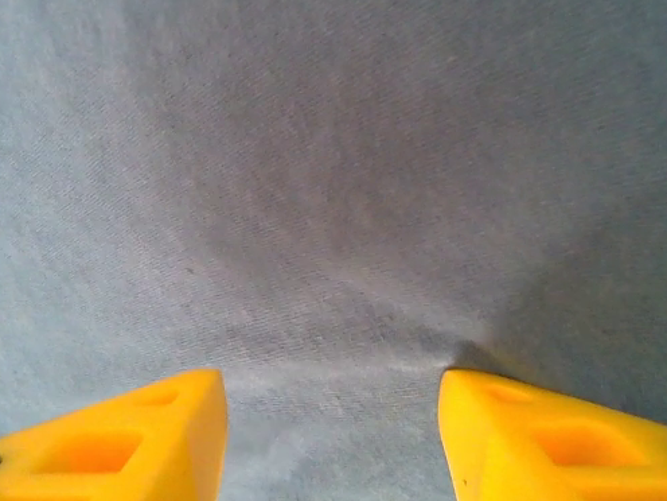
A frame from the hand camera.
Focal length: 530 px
**How far off is the cloth at <332, 140> from the fingertips in each gripper direction, in inches?**
left 0.0 inches, then up 1.7 inches, then forward 0.3 inches

